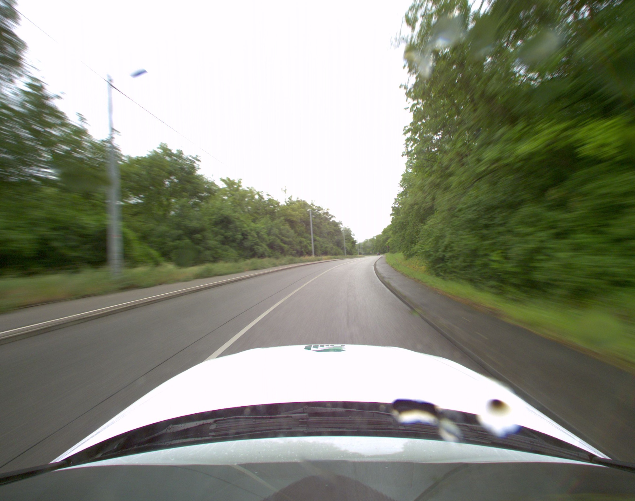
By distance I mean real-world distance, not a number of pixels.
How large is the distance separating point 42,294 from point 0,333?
4.18m

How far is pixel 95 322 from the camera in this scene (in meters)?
5.55

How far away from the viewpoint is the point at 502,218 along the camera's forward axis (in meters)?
9.22

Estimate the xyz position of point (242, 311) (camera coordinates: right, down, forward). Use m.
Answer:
(-1.94, 1.55, 6.47)

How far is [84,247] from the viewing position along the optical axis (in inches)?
464

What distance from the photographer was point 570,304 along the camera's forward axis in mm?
5464

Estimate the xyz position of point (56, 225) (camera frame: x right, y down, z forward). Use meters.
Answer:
(-11.74, -1.10, 11.36)

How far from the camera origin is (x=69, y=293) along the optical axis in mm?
8320

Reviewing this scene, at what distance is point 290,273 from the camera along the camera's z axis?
17840 mm

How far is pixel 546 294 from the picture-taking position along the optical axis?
245 inches

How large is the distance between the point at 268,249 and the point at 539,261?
1102 inches

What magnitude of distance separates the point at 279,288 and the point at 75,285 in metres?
7.01

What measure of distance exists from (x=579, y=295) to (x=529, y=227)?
6.20 feet

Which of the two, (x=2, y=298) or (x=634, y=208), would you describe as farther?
(x=2, y=298)

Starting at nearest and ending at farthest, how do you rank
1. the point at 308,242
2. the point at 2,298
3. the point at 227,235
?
1. the point at 2,298
2. the point at 227,235
3. the point at 308,242

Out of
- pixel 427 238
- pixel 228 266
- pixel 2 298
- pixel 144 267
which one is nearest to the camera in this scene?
pixel 2 298

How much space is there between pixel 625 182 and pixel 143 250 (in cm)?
2065

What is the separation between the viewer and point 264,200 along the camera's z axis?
47200 millimetres

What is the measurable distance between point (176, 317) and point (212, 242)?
1550 cm

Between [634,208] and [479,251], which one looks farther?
[479,251]

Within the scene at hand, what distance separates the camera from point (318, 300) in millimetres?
7834

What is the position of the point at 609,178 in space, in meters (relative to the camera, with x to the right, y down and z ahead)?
(6.72, -1.64, 5.62)

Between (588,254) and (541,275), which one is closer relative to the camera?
(588,254)
